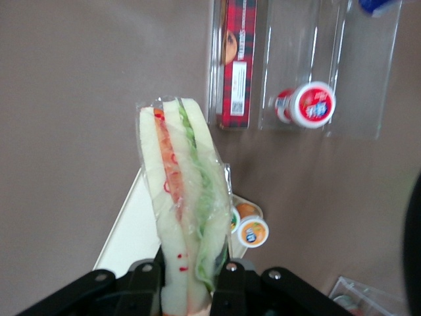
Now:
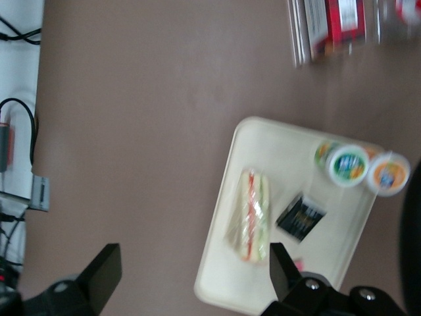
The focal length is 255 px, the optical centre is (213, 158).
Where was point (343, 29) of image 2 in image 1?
[231, 115]
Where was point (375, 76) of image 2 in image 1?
[265, 147]
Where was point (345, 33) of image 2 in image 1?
[232, 118]
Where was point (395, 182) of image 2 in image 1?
[256, 240]
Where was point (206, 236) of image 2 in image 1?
[97, 257]
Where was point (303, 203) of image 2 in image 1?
hidden
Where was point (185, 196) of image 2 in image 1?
[82, 217]
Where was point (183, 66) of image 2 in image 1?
[104, 98]
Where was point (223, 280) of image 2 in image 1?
hidden
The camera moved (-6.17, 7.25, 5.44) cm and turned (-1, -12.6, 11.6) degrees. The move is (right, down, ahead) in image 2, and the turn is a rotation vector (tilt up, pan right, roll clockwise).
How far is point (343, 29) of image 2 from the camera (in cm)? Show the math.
Same point in image 1: (231, 115)
Lens distortion: small
Corrected for the turn = (231, 115) rotated by (1, 12.6, -11.6) degrees = (279, 100)
Disparity in y = 100 − 29 = 71 px
Pixels from centre = 100 − 158 = -58 px
Depth = (focal length × move down − pixels from centre × move ahead) ÷ disparity = (255 × 7.25 − (-58) × 5.44) ÷ 71 = (1848.75 − (-315.52)) ÷ 71 = 2164.27 ÷ 71 = 30.5 cm
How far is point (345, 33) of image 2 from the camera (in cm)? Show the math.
Same point in image 1: (232, 118)
Lens distortion: small
Corrected for the turn = (232, 118) rotated by (1, 12.6, -11.6) degrees = (281, 103)
Disparity in y = 103 − 33 = 70 px
Pixels from centre = 103 − 158 = -55 px
Depth = (focal length × move down − pixels from centre × move ahead) ÷ disparity = (255 × 7.25 − (-55) × 5.44) ÷ 70 = (1848.75 − (-299.2)) ÷ 70 = 2147.95 ÷ 70 = 30.7 cm
